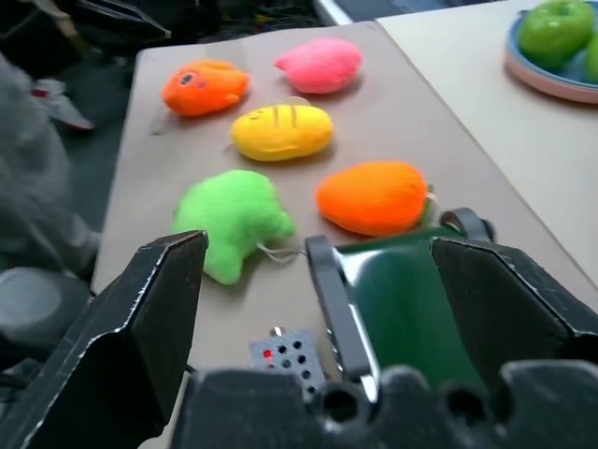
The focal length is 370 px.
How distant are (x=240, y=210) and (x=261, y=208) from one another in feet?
0.053

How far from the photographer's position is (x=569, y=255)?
28.8 centimetres

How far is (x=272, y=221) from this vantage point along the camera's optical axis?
0.942 ft

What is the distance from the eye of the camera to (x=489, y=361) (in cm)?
7.7

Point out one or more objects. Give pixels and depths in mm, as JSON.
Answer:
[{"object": "toy", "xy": [203, 88], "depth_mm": 427}]

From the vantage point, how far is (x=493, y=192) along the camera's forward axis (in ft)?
1.110

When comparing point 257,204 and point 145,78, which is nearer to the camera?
point 257,204

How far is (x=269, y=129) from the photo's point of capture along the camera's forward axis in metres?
0.360

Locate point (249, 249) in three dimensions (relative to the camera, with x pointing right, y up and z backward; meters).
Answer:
(-0.035, -0.019, -0.286)

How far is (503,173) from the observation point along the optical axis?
354 mm

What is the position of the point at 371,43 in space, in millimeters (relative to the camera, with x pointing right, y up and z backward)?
(116, 272, -552)

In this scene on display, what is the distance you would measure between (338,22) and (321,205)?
0.669 meters

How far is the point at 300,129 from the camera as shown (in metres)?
0.358

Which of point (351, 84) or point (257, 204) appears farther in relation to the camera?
point (351, 84)

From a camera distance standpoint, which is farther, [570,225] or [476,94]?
[476,94]

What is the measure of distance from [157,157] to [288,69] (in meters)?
0.192

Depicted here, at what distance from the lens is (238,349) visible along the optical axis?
25.6 centimetres

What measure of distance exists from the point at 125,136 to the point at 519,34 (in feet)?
1.611
